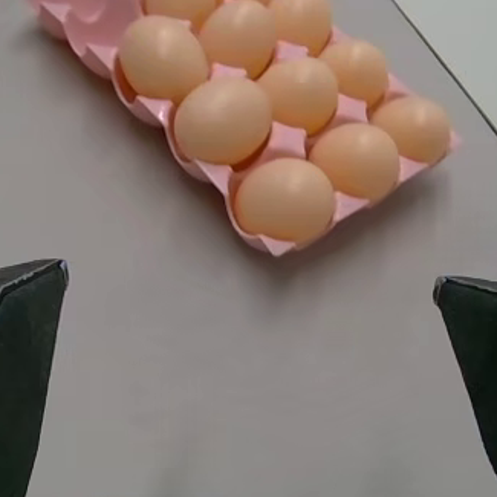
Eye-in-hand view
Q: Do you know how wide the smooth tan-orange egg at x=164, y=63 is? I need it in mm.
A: 39 mm.
